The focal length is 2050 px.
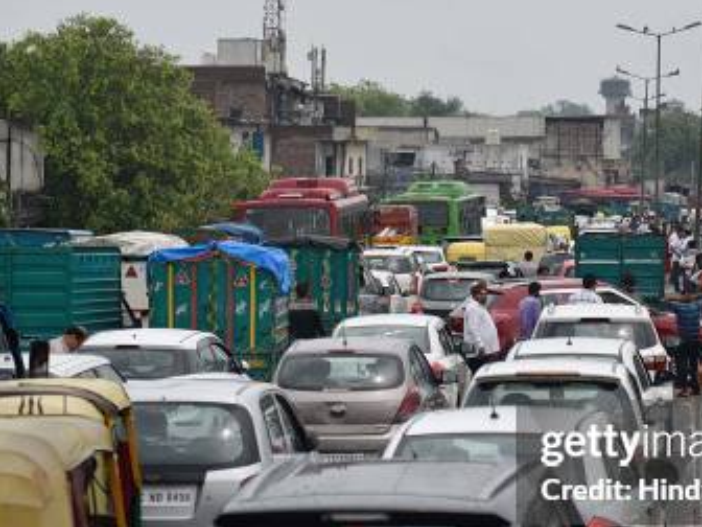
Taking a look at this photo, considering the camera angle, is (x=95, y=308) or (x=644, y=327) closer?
(x=644, y=327)

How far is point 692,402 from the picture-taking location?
89.6 ft

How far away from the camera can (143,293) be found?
3102 centimetres

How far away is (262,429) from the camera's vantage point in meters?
13.3

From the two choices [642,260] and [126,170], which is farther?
[126,170]

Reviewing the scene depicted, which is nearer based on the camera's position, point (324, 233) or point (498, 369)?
point (498, 369)

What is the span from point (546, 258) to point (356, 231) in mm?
5567

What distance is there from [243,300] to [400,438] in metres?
15.0

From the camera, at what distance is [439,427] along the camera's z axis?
1241 centimetres

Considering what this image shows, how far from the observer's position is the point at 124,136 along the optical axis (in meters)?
54.5

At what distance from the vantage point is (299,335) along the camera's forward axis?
2807cm

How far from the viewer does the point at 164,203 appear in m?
54.7

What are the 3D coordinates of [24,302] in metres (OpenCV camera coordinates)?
(-4.27, 0.51, 26.94)

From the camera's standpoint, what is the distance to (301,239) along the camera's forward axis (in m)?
33.7

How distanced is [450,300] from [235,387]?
2255 cm

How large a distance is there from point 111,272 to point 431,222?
1586 inches

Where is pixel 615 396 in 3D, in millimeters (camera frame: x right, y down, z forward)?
(1892, 949, 14649)

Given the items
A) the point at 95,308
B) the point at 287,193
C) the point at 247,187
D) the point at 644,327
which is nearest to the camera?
the point at 644,327

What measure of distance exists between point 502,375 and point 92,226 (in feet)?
130

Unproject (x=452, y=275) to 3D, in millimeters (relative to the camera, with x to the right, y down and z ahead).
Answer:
(1827, 207, 37006)

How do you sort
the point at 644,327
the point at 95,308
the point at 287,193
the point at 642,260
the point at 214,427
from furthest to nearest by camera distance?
the point at 287,193 → the point at 642,260 → the point at 95,308 → the point at 644,327 → the point at 214,427

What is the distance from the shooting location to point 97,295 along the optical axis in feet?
93.1

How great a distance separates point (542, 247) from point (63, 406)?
158ft
